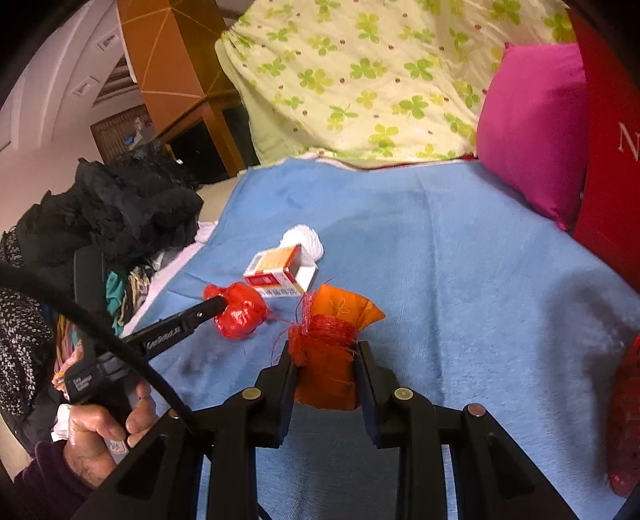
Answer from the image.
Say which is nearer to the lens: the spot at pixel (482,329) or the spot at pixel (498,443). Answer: The closer one is the spot at pixel (498,443).
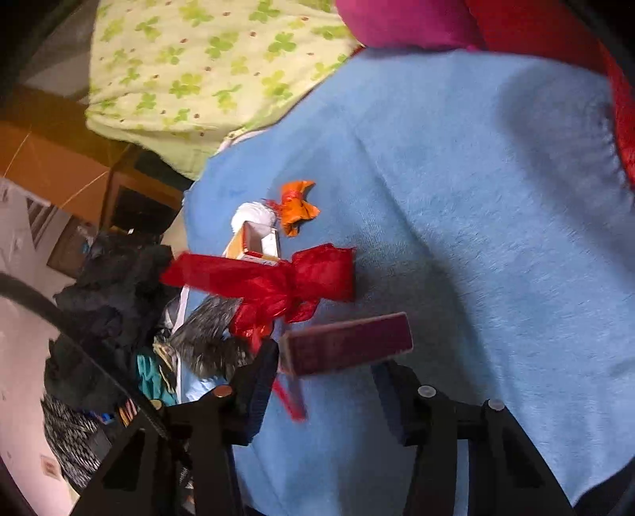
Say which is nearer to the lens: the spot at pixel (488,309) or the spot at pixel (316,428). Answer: The closer one is the spot at pixel (488,309).
